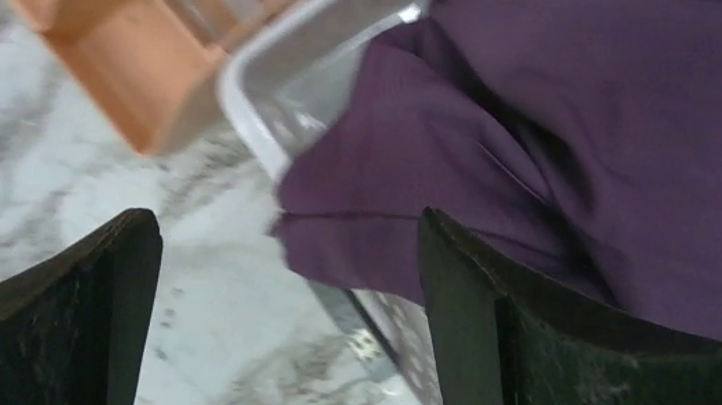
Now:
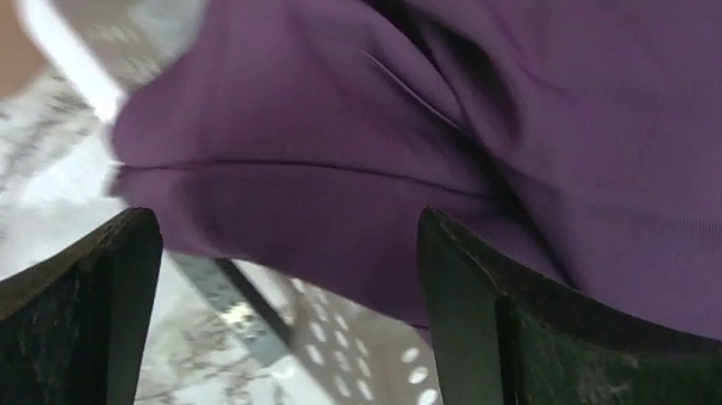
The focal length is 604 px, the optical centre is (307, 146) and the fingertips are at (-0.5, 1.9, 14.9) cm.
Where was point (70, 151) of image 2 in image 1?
[213, 200]
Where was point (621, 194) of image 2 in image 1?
[675, 263]
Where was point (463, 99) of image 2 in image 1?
[550, 182]
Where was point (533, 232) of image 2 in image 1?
[604, 289]
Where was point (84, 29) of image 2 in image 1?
[258, 109]
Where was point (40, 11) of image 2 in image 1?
[234, 95]
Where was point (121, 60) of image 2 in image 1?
[279, 132]
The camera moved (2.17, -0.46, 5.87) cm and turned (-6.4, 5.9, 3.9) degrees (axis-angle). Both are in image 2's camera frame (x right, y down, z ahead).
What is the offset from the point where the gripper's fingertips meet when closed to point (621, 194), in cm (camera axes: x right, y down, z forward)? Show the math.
In image 1: (675, 263)
Lens distortion: small, but the parallax is too slight for a reliable depth
Estimated depth ≈ 15.8 cm
Right of the camera = (x − centre x) × depth ÷ focal length = (621 − 307) × 15.8 ÷ 604 = 8.2 cm
Down from the camera = (y − centre y) × depth ÷ focal length = (194 − 146) × 15.8 ÷ 604 = 1.3 cm
Offset = (right, down, depth) − fingertips = (8.2, 1.3, 15.8) − (-0.5, 1.9, 14.9) = (8.7, -0.6, 0.9) cm
If I closed now, would that point be between the fingertips? no
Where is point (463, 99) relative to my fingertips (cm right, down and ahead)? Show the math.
In image 1: (550, 182)
Lens distortion: small, but the parallax is too slight for a reliable depth
Estimated depth ≈ 16.4 cm
Right of the camera = (x − centre x) × depth ÷ focal length = (463 − 307) × 16.4 ÷ 604 = 4.2 cm
Down from the camera = (y − centre y) × depth ÷ focal length = (99 − 146) × 16.4 ÷ 604 = -1.3 cm
Offset = (right, down, depth) − fingertips = (4.2, -1.3, 16.4) − (-0.5, 1.9, 14.9) = (4.7, -3.2, 1.5) cm
If I closed now, would that point be between the fingertips? no
